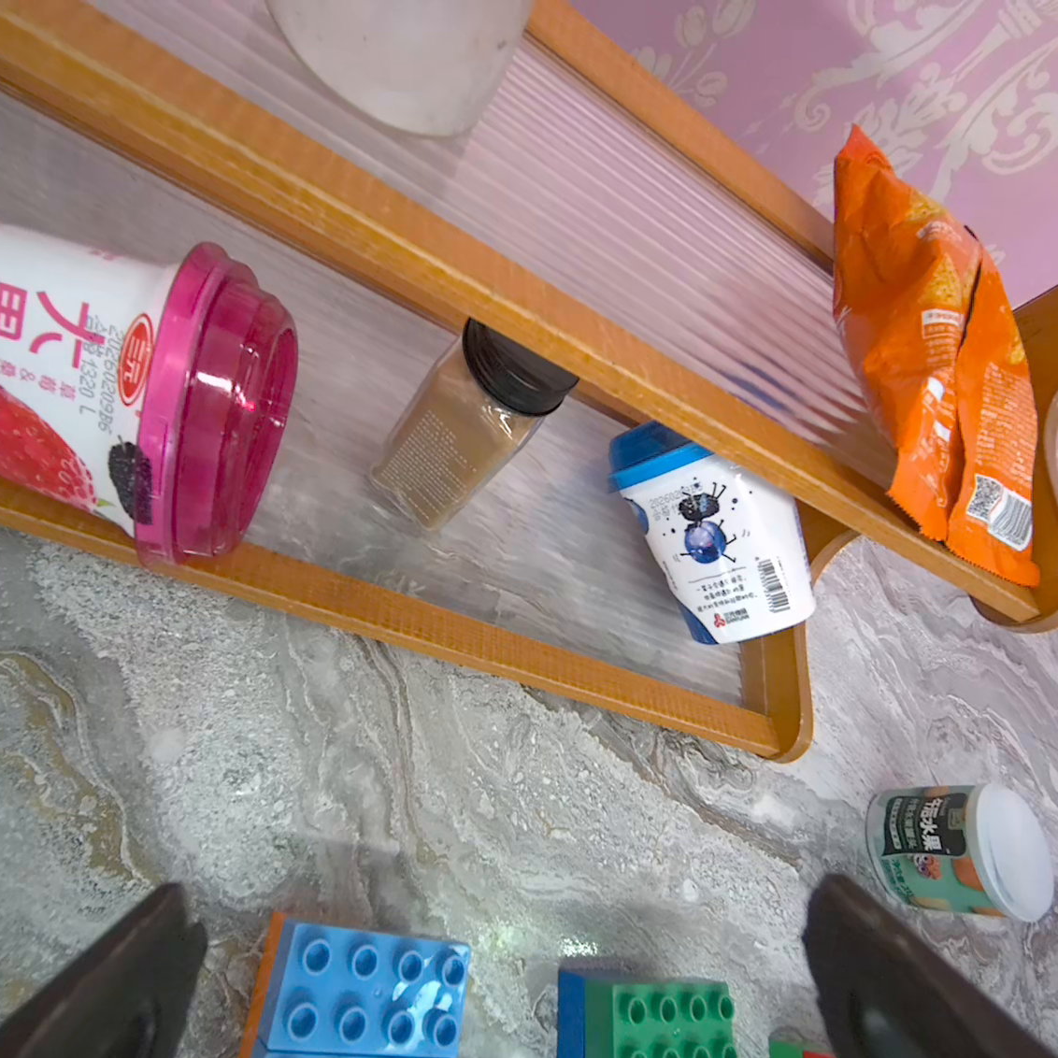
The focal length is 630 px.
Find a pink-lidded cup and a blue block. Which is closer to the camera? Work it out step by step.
Pink-lidded cup: pixel (92, 371), depth ≈ 17.3 cm
Blue block: pixel (365, 994), depth ≈ 20.3 cm
Comparison: 17.3 < 20.3
Closer: pink-lidded cup
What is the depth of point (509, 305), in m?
0.162
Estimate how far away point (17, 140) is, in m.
0.268
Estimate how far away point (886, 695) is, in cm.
46.8
